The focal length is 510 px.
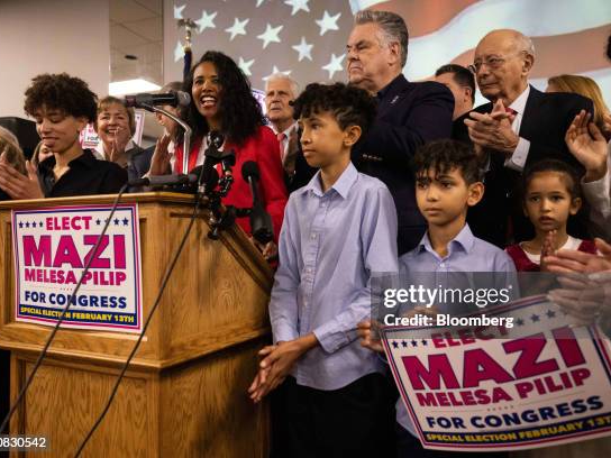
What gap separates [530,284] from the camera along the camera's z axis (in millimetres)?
1043

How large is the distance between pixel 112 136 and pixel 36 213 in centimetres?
173

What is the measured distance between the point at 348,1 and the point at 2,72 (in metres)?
4.05

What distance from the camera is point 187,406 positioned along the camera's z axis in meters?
1.22

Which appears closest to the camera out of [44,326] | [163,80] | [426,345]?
[426,345]

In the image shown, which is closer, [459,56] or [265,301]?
[265,301]

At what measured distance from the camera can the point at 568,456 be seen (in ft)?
3.82

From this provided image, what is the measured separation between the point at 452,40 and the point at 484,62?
1437 mm

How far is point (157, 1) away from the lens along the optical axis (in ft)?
15.4

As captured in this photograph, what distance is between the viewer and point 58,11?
5255 mm

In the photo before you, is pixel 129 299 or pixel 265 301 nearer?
pixel 129 299

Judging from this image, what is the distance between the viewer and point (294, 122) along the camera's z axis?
3061 millimetres

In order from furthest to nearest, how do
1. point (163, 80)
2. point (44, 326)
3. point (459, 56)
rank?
point (163, 80), point (459, 56), point (44, 326)

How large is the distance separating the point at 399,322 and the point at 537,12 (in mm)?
2851

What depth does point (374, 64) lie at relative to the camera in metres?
1.75

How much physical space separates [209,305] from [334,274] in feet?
1.15

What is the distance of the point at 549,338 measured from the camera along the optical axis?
100 cm

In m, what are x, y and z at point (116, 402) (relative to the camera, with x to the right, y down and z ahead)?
(-0.44, 0.41, 1.20)

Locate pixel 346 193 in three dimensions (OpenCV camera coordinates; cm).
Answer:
(12, -10, 145)

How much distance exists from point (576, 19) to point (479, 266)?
251 cm

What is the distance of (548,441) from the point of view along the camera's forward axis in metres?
1.02

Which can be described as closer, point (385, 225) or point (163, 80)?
point (385, 225)

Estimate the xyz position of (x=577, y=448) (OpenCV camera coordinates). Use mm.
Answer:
(630, 508, 1171)
